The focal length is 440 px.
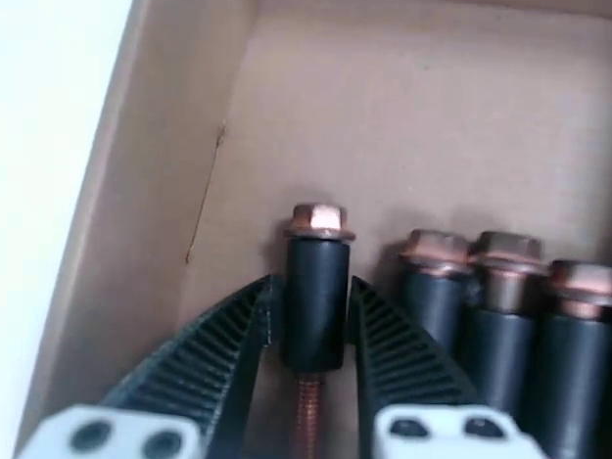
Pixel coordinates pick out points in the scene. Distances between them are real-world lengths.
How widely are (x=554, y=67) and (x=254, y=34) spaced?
109 millimetres

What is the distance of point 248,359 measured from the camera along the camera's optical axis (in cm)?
10.9

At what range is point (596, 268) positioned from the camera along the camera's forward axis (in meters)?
0.12

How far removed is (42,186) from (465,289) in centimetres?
16.0

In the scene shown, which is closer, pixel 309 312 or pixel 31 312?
pixel 309 312

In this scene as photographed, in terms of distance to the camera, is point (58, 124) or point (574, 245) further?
point (58, 124)

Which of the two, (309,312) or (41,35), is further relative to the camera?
(41,35)

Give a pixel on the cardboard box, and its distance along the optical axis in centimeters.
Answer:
(138,190), 12.8 centimeters

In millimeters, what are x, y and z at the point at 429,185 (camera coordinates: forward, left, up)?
(152, -43, 15)

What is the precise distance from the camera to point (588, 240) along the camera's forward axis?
140 mm

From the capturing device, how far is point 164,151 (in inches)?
5.42

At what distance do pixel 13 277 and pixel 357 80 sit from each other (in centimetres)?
15.0

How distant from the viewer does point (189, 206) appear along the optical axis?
0.16m

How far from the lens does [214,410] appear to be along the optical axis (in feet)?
0.28

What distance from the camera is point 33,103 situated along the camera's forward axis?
17.9 cm

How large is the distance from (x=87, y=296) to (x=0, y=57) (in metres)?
0.13

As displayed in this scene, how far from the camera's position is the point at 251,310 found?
4.62 inches

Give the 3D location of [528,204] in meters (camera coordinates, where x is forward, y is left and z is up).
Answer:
(0.145, -0.073, 0.008)
